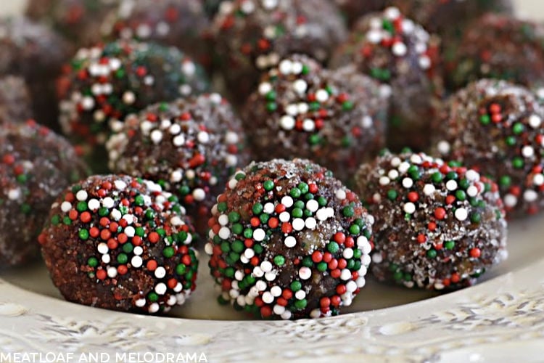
Prompt: Which one's nearer, the chocolate truffle at (288, 242) or the surface at (241, 51)?
[1] the chocolate truffle at (288, 242)
[2] the surface at (241, 51)
Response: 1

Prompt: closer to camera: the surface at (390, 81) or the surface at (284, 226)?
[1] the surface at (284, 226)
[2] the surface at (390, 81)
Response: 1

Prompt: What's the depth of the surface at (254, 33) in this frame?
[1] 913mm
[2] 242mm
[3] 124mm
[4] 470mm
Response: 2

Prompt: How far is the surface at (284, 226) away from the chocolate truffle at (288, 242)? A rough figure will do.
Response: 3mm

